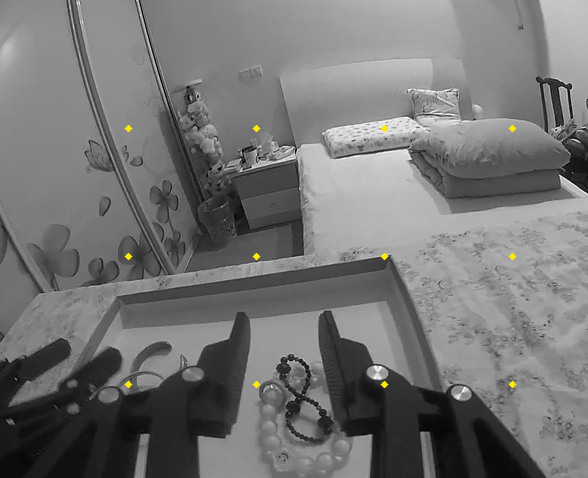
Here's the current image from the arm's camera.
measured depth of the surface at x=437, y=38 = 1.61 m
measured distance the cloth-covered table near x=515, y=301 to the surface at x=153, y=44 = 2.55 m
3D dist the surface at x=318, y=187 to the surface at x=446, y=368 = 1.23 m
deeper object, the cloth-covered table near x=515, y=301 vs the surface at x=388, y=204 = the surface at x=388, y=204
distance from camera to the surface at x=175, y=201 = 1.90 m
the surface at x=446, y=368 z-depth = 0.18 m
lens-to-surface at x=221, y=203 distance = 2.06 m
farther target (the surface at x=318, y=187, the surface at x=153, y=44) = the surface at x=153, y=44
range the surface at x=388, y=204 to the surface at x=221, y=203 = 1.36 m
